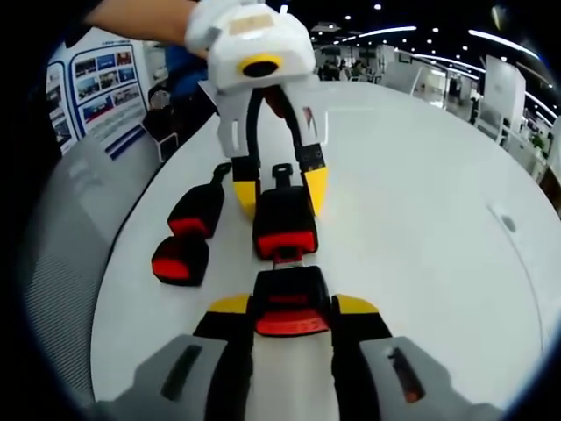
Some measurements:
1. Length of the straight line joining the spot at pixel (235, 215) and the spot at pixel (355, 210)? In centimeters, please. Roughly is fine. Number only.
13
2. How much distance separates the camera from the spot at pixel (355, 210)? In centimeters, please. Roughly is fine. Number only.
19
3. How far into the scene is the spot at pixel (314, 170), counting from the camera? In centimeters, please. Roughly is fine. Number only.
16
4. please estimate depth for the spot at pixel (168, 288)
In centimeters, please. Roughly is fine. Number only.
14
